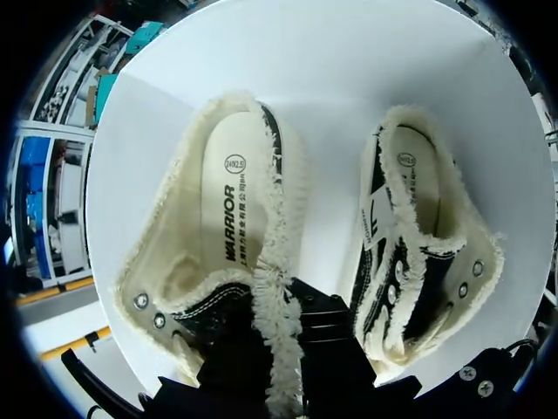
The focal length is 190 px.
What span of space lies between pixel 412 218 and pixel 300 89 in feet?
0.540

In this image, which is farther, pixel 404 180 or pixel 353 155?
pixel 353 155

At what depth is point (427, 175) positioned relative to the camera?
120mm

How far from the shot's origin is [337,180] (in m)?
0.165

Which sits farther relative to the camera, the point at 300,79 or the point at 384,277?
the point at 300,79

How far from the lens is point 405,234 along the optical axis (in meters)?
0.074

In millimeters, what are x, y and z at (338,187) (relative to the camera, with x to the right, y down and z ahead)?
(51, -25, 165)

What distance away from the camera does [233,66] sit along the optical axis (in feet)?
0.397

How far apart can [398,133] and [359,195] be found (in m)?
0.068

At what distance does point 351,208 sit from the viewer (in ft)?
0.532

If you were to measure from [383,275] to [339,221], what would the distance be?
77mm

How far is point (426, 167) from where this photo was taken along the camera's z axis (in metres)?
0.119

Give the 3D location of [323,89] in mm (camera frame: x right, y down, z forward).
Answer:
(42, -129, 156)

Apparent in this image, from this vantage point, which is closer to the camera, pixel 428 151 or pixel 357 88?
pixel 428 151

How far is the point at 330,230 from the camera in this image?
168 millimetres

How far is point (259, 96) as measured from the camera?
0.176 meters

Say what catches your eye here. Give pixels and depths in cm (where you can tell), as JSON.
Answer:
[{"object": "shoe", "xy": [166, 263]}, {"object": "shoebox", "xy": [331, 78], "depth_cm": 13.7}]
